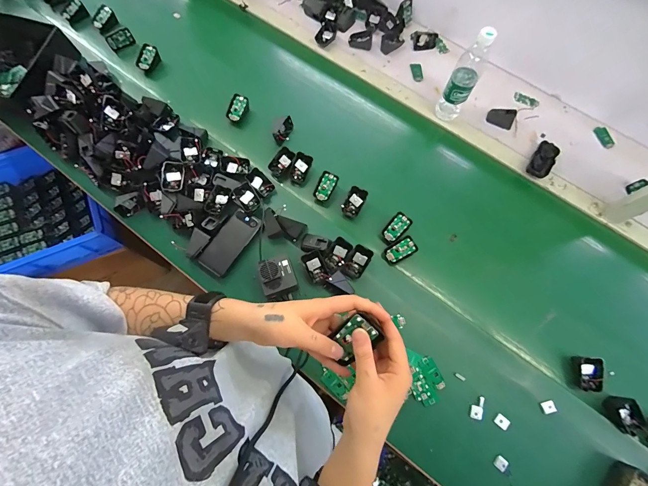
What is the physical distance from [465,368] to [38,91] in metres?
1.178

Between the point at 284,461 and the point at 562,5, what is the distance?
1.160 metres

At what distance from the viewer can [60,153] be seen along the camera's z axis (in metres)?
0.785

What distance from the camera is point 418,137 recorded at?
0.840 m

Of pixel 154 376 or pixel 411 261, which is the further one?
pixel 411 261

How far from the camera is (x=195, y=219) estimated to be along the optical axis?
71.0cm

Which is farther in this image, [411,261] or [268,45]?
[268,45]

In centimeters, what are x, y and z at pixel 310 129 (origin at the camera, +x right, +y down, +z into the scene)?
(-3.5, -30.1, 83.1)

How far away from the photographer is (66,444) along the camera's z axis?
0.177 metres

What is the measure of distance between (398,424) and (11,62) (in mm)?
1353

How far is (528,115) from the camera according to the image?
34.22 inches

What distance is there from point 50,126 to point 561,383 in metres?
1.292

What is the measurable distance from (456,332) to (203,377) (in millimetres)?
558

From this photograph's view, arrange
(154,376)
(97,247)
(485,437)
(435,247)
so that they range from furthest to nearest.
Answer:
(97,247)
(435,247)
(485,437)
(154,376)

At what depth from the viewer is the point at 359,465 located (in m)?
0.320

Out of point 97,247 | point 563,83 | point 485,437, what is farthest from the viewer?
point 97,247

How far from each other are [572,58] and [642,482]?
3.237ft

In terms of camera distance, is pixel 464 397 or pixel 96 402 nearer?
pixel 96 402

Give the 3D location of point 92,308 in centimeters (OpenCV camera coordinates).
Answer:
(-24.0, 6.8, 32.6)

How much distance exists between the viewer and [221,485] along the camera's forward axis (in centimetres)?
22.8

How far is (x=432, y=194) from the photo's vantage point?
30.97 inches

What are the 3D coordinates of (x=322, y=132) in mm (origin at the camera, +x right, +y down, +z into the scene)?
(-3, -292, 832)

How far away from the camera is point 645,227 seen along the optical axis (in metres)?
0.760
